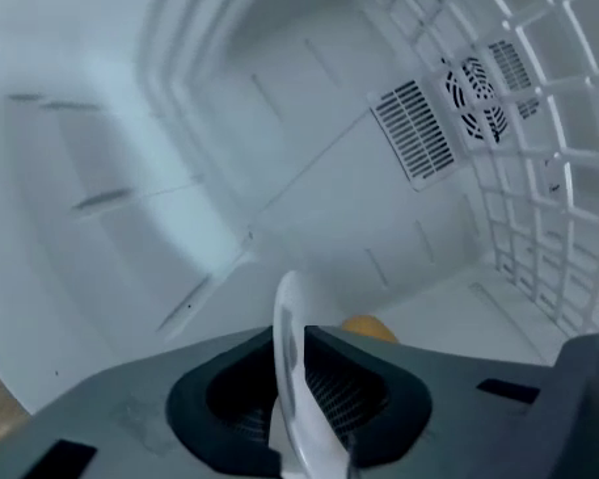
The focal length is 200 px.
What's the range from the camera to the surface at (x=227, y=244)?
133 mm

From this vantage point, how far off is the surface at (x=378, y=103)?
146 mm

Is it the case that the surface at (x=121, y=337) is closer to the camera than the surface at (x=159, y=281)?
yep

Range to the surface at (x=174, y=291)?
82 mm

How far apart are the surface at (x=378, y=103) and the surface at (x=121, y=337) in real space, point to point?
226 mm

